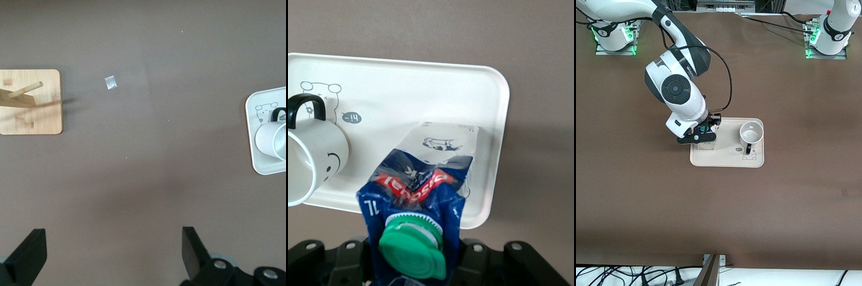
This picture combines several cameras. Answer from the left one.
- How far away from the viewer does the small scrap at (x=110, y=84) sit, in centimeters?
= 58
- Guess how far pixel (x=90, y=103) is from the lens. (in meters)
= 0.58
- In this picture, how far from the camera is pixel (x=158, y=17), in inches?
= 22
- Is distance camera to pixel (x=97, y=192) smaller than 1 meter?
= yes
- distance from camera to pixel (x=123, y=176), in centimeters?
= 61
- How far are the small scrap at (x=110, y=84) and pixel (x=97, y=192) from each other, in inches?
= 11
